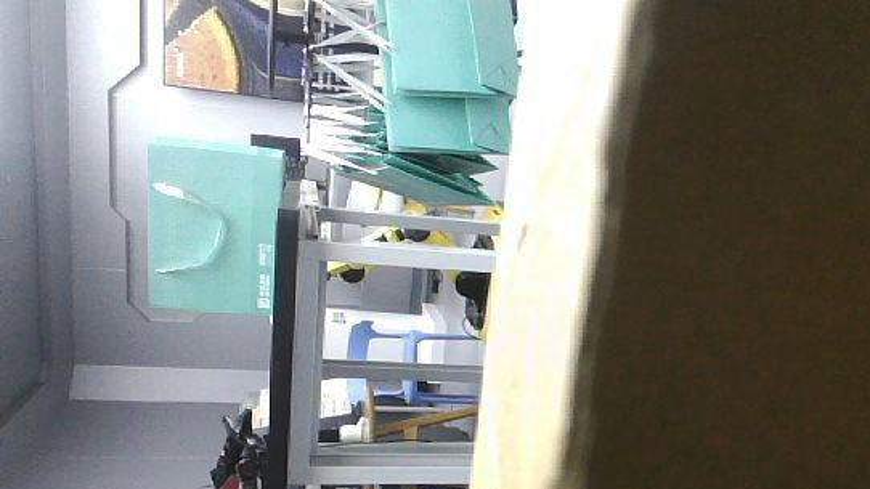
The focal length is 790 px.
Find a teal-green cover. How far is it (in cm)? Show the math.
Position in the image: (212, 191)
Edges: (203, 309), (218, 143)
Size in the image = sqrt((218 - 203)^2 + (309 - 143)^2) = 167 px
Actual size: about 49.3 cm
Distance = focal length * actual size / size in the image = 790 * 49.3 / 167 = 233.2 cm
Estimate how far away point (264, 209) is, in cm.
236.1
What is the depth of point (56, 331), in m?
6.725
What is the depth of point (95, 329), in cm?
679.5
